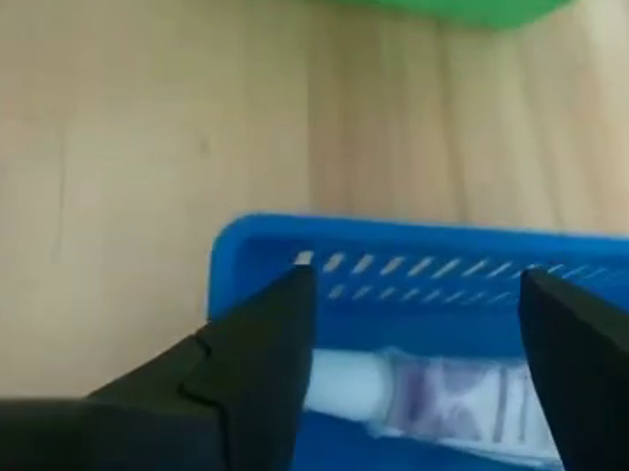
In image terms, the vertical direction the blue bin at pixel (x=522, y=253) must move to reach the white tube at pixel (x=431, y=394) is down.
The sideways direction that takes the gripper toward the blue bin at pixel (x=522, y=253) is right.
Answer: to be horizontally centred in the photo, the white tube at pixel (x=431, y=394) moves left.
